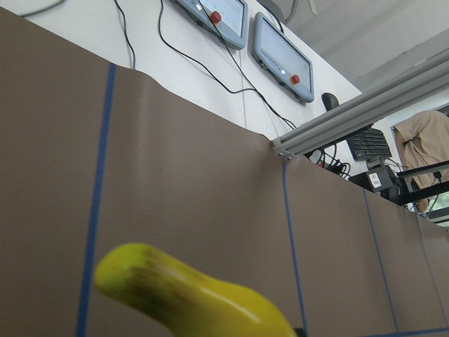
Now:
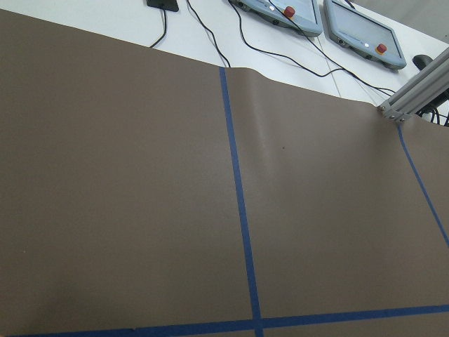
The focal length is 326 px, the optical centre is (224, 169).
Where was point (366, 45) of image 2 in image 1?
[282, 72]
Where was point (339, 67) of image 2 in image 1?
[252, 88]
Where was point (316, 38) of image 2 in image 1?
[237, 52]
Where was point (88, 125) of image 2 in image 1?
out of view
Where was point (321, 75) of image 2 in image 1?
[232, 91]
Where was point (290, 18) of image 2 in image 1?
[215, 24]
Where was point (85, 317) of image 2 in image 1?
out of view
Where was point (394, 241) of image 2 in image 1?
[247, 280]
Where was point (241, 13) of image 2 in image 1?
[165, 2]
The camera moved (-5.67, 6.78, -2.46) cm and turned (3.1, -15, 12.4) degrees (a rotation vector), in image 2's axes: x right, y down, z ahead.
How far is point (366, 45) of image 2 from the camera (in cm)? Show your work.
Match in image 1: (282, 72)
Lens distortion: small
With the camera's turn undone = (282, 72) rotated by (-3.1, 15, -12.4) degrees = (351, 64)
Parallax in y = 64 − 45 = 19 px
Pixels from centre = 64 − 169 = -105 px
Depth = (focal length × move down − pixels from centre × move ahead) / parallax = (326 × 6.78 − (-105) × (-2.46)) / 19 = (2210.28 − 258.3) / 19 = 1951.98 / 19 = 102.7 cm
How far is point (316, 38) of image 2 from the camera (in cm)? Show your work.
Match in image 1: (237, 52)
Lens distortion: small
With the camera's turn undone = (237, 52) rotated by (-3.1, 15, -12.4) degrees = (299, 58)
Parallax in y = 58 − 38 = 20 px
Pixels from centre = 58 − 169 = -111 px
Depth = (focal length × move down − pixels from centre × move ahead) / parallax = (326 × 6.78 − (-111) × (-2.46)) / 20 = (2210.28 − 273.06) / 20 = 1937.22 / 20 = 96.9 cm
